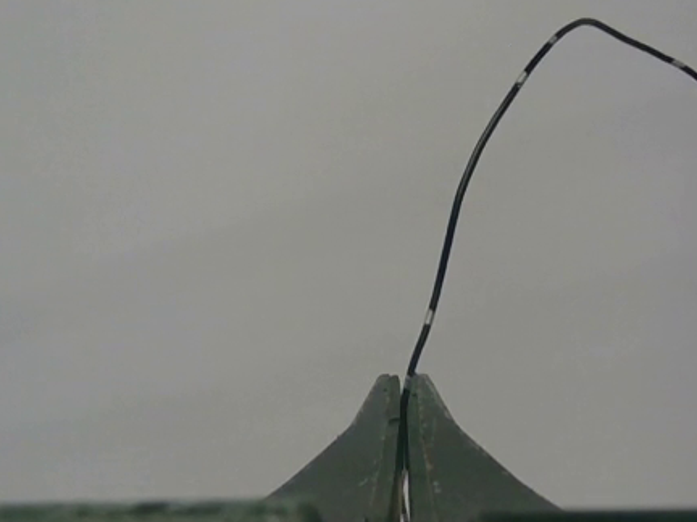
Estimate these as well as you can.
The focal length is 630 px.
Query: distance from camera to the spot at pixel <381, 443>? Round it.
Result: It's about 10 cm away.
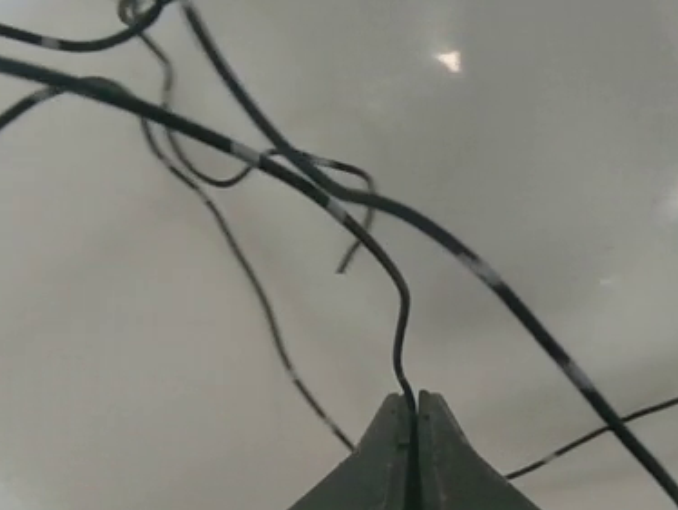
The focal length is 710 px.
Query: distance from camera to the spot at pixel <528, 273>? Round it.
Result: It's about 15 cm away.
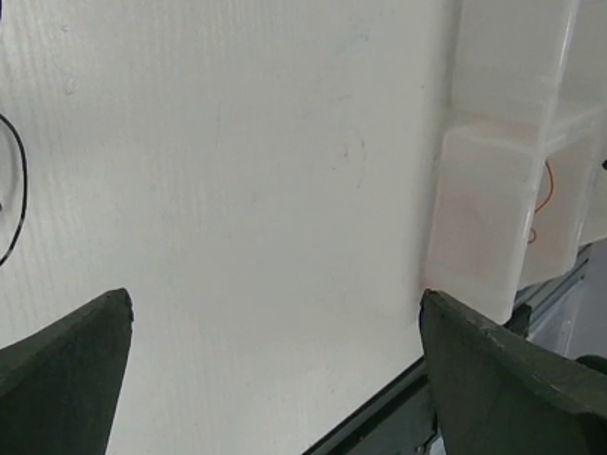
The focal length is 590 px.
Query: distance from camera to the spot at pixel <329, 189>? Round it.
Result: It's about 36 cm away.
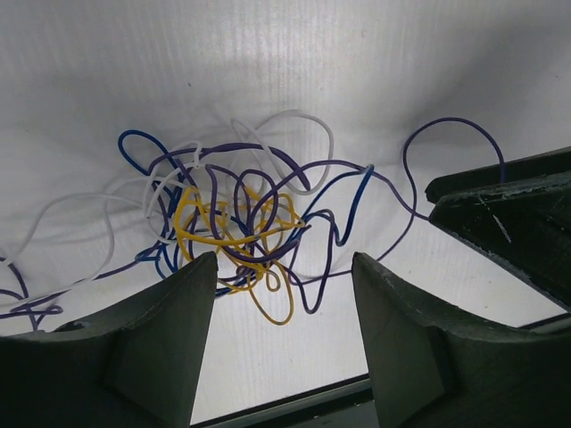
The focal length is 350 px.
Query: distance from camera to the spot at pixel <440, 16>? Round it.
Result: It's about 16 cm away.
